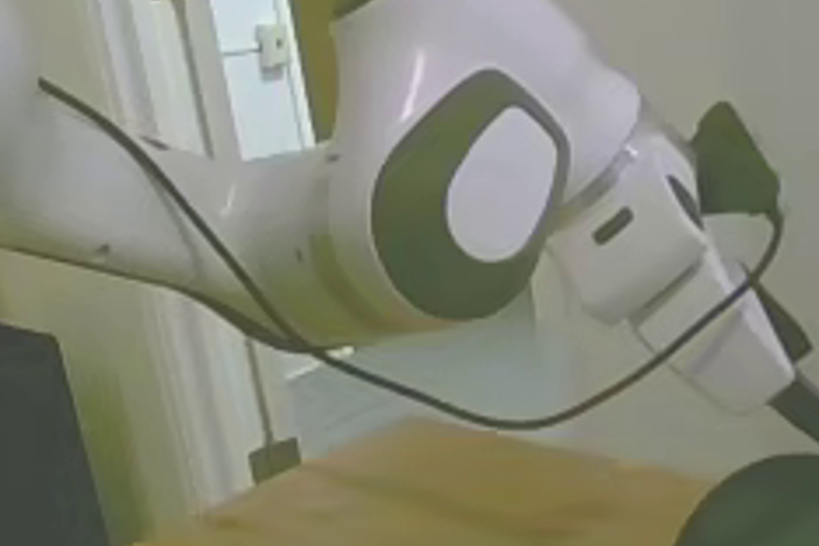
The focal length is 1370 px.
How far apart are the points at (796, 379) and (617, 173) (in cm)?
14.8
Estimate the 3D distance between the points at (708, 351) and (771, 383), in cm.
3.6
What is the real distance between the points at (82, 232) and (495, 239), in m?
0.174
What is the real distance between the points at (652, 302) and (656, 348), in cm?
2.1
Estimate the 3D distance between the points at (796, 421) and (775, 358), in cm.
9.0
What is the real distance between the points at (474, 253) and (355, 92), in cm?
8.9
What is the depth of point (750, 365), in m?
0.638
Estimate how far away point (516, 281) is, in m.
0.586
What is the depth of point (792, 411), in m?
0.713
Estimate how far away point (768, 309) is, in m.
0.796
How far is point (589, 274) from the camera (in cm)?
63.4
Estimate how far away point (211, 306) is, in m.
0.648
